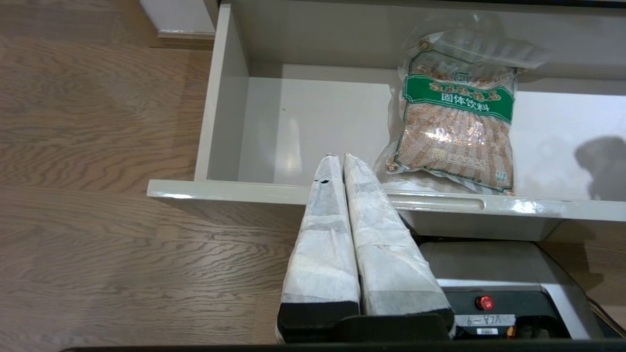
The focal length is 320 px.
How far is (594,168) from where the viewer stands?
1.825 feet

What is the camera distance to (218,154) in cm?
48.1

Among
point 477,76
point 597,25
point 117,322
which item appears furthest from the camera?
point 117,322

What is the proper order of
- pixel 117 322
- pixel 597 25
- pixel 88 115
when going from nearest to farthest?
pixel 597 25 < pixel 117 322 < pixel 88 115

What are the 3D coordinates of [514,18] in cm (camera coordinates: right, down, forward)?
(29.1, -22.9, 45.0)

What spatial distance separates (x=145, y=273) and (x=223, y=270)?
0.223 metres

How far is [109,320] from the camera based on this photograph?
870 mm

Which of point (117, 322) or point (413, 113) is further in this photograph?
point (117, 322)

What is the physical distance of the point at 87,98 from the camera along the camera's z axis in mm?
1016

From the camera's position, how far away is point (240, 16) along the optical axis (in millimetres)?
489

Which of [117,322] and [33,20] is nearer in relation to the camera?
[117,322]

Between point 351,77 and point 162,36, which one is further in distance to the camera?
point 162,36

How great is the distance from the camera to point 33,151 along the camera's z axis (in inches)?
38.03

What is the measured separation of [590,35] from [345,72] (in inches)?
15.14

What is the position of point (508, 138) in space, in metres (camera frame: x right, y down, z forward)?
(0.334, -0.067, 0.533)

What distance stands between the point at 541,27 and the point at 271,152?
472 mm

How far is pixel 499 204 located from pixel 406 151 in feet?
0.689

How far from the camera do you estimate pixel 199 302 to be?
87.8cm

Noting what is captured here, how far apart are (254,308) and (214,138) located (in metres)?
0.592

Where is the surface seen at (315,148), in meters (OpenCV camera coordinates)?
(0.005, -0.054, 0.586)

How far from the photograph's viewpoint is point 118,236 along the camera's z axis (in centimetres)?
91.3

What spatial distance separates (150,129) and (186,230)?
34.7 centimetres

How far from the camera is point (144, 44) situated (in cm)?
107.5
